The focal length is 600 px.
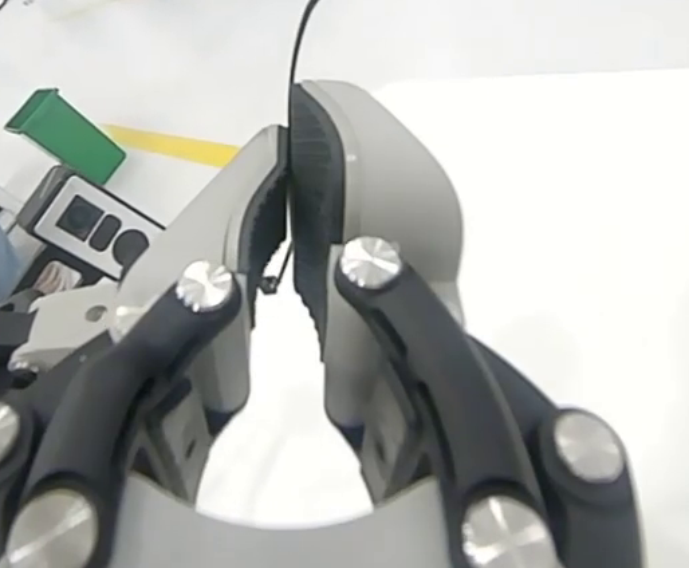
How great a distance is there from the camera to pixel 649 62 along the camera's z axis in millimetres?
1252

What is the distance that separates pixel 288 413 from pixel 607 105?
0.296 meters

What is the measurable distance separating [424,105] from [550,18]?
1.211 metres

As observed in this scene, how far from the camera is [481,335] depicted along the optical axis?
14.98 inches

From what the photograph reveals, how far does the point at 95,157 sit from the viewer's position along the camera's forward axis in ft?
8.072

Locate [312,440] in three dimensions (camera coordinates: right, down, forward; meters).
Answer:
(-0.023, 0.090, 0.414)

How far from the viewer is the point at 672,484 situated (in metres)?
0.298

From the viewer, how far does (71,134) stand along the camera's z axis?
234.2 centimetres

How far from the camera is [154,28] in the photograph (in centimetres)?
343.0

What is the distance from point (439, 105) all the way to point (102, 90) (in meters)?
3.397

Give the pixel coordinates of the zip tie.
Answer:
[295,50]

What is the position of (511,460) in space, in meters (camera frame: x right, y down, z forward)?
(0.018, 0.018, 0.077)

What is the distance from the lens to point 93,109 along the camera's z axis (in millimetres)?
3263

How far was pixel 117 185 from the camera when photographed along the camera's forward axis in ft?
8.207

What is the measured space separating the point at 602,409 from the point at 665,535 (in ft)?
0.171
